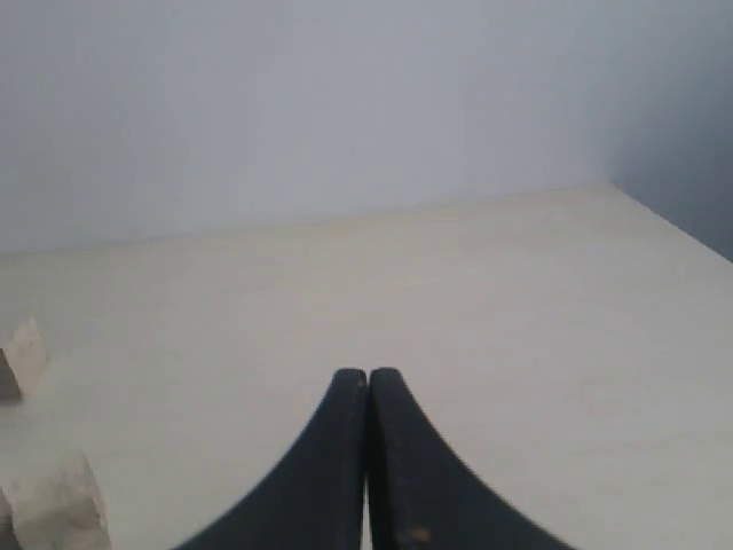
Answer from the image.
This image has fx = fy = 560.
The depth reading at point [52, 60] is fifty-five centimetres.
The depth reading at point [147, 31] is fifty-five centimetres.
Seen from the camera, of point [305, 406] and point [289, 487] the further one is point [305, 406].
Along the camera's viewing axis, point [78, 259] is sixty-five centimetres out.
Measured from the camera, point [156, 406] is forty-two centimetres away.
